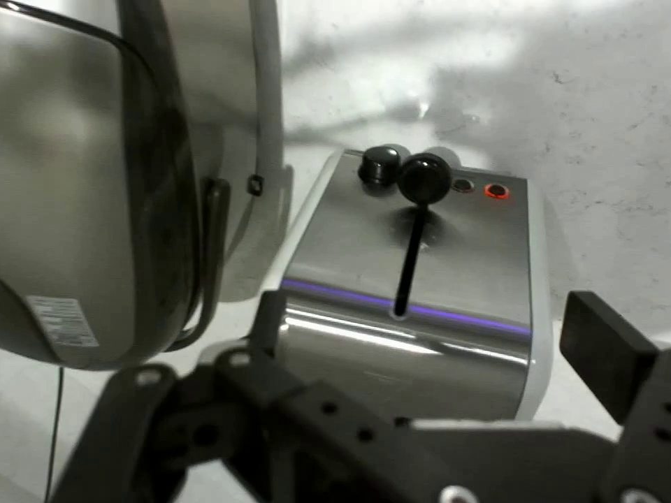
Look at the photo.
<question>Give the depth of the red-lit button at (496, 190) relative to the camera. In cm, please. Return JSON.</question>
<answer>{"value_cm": 32}</answer>
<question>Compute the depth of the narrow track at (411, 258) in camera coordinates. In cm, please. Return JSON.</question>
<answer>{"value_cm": 28}</answer>
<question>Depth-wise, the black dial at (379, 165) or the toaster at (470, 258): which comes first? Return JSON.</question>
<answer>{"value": "toaster"}</answer>
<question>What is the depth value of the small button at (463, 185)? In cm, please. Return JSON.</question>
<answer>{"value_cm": 33}</answer>
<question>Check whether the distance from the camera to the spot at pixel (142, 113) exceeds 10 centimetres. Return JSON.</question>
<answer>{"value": true}</answer>
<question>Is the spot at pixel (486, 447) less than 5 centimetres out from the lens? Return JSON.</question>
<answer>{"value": false}</answer>
